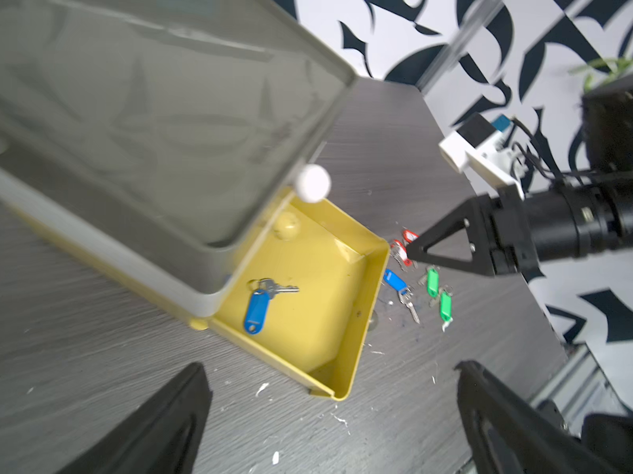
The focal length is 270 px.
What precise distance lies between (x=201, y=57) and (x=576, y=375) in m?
0.783

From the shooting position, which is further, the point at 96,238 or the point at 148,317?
the point at 148,317

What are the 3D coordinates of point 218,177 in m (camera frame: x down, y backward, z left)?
(-0.030, -0.141, 0.051)

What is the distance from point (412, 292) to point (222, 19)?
16.17 inches

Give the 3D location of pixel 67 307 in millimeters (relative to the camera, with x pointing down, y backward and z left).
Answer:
(61, -263, 232)

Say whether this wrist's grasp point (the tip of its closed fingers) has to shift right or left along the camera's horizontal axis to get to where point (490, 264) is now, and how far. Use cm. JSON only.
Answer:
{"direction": "right", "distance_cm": 14.0}

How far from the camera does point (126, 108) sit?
136 millimetres

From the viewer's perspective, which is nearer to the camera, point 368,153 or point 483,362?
point 483,362

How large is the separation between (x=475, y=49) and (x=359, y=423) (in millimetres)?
838

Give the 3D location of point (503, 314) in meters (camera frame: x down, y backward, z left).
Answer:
(0.142, -0.507, -0.369)

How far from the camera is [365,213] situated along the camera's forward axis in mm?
469

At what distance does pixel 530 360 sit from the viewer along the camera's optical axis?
1.588 feet

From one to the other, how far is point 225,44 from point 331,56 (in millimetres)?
90

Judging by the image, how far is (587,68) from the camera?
0.486 m

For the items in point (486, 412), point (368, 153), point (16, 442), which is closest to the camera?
point (486, 412)

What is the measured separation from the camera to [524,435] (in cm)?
6.2

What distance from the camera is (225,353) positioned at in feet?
0.979

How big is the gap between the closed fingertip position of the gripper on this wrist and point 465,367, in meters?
0.047

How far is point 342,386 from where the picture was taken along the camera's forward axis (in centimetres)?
29.2

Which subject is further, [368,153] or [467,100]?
[467,100]

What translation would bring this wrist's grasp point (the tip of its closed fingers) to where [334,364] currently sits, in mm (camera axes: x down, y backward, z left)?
(101, -238, -20)

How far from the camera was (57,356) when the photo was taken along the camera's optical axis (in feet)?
0.812

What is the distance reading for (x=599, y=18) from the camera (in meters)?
0.462

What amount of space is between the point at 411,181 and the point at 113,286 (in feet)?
1.713

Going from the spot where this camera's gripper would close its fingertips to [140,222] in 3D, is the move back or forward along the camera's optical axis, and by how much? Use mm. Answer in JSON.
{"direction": "forward", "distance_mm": 30}

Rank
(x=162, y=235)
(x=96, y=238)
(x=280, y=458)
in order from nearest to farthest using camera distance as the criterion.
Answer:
(x=162, y=235), (x=96, y=238), (x=280, y=458)

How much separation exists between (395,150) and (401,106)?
0.575ft
